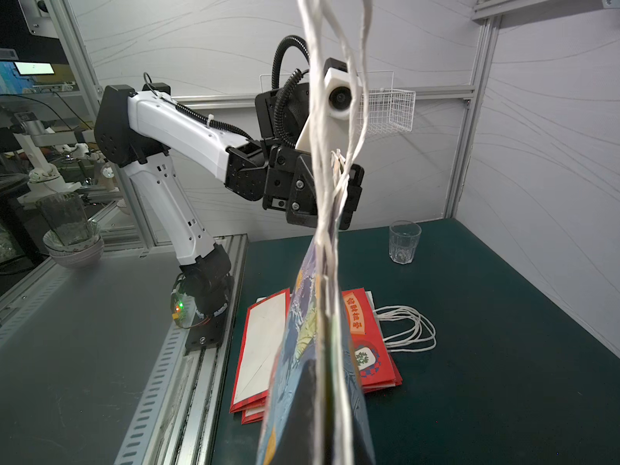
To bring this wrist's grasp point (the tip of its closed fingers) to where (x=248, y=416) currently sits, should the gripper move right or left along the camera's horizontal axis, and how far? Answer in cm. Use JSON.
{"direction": "left", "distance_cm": 10.0}

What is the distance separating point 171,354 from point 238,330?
5.12 inches

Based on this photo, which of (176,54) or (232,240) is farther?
(232,240)

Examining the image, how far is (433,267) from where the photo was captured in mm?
728

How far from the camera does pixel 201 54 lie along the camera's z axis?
0.638m

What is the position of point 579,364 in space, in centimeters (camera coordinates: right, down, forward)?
(50.1, 22.9, 47.7)

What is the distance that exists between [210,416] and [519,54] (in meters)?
0.993

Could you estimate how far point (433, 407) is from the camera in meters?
0.429

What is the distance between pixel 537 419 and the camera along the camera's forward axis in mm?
407

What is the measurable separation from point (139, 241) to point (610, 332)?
122.8cm

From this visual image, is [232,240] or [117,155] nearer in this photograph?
[117,155]

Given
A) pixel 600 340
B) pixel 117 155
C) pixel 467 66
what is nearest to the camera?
pixel 117 155

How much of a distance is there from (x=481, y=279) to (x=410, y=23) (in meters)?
0.648

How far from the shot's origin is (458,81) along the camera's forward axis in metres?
0.732

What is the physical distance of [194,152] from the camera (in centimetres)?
36.6

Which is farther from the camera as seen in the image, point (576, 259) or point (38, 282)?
point (38, 282)

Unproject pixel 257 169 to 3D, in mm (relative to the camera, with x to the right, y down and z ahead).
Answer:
(-65, -74, 329)

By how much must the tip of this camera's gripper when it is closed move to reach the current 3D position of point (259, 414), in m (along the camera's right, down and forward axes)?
(-0.083, 0.219, 0.326)

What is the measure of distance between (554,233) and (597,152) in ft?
0.601

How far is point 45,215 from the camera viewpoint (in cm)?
69.1

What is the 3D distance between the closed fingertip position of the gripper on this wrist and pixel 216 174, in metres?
0.314

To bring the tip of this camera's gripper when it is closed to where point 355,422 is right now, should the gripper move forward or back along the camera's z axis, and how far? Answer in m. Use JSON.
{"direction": "back", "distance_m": 0.032}

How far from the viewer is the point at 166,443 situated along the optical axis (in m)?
0.402

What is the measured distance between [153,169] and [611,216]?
33.71 inches

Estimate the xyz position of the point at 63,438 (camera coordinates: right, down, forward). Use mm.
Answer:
(-373, 291, 415)

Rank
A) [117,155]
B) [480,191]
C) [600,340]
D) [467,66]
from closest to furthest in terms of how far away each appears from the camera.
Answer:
[117,155]
[600,340]
[467,66]
[480,191]

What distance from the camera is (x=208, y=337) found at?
0.539 metres
